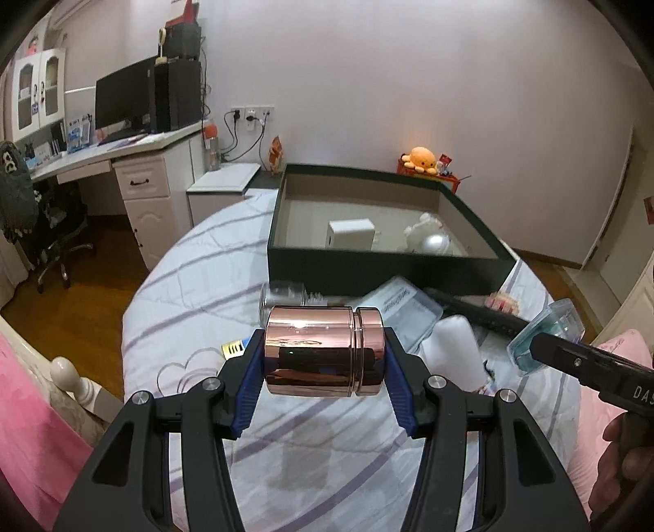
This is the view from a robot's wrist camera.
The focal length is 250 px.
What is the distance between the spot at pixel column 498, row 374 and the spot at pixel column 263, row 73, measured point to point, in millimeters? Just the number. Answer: 1494
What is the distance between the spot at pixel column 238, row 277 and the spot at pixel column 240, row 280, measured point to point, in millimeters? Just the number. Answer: 6
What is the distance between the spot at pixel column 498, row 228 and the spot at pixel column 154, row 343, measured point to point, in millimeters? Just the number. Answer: 2146
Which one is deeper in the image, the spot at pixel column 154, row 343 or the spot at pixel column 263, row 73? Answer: spot at pixel column 263, row 73
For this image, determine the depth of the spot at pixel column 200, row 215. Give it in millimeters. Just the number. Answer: 1152
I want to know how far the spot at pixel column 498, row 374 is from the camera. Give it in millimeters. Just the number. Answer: 179
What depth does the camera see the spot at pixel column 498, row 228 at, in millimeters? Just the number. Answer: 1610
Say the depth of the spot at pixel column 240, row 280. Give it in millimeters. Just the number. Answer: 245
